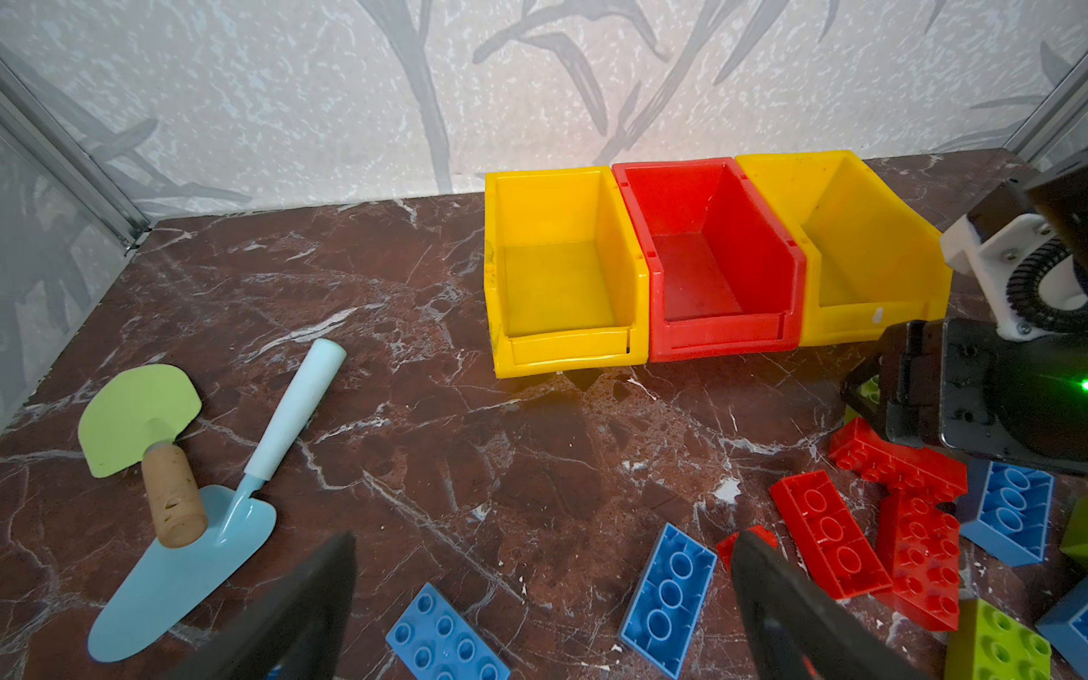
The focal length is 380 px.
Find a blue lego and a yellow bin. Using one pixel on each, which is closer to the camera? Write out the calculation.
Blue lego: pixel (666, 603), depth ≈ 21.7 cm
Yellow bin: pixel (564, 265), depth ≈ 39.4 cm
Compare the depths: 21.7 < 39.4
Answer: blue lego
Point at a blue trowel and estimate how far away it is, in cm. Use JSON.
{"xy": [175, 577], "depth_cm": 22.3}
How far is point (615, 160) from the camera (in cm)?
50.1
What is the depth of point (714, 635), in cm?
22.1
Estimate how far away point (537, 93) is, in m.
0.435
